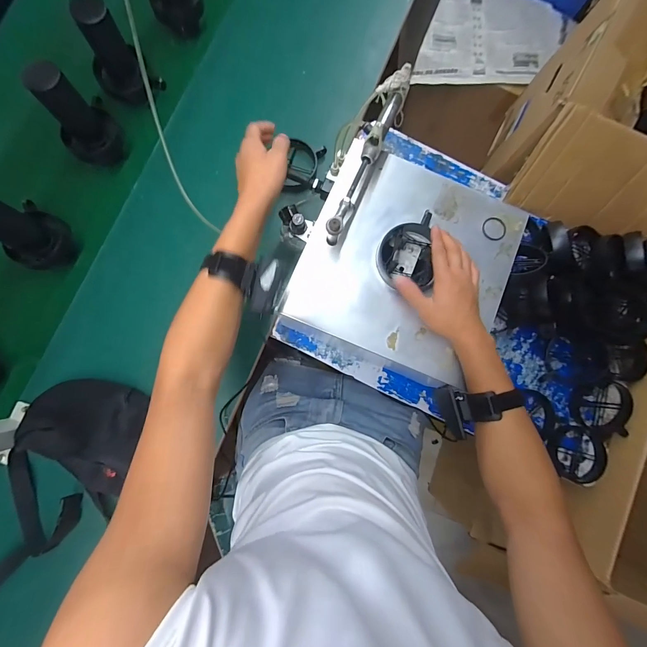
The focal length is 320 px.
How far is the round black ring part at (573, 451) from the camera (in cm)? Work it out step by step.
Endpoints: (578, 425), (578, 485)
Physical size ~ 11.1 cm
Size in the image = 485 - 425 = 60 px
Distance = focal length * physical size / size in the image = 320 * 11.1 / 60 = 59.2 cm
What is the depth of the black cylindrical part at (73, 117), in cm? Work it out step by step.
Endpoints: (25, 68), (120, 162)
Physical size ~ 22.9 cm
Size in the image = sqrt((120 - 25)**2 + (162 - 68)**2) = 134 px
Distance = focal length * physical size / size in the image = 320 * 22.9 / 134 = 54.7 cm
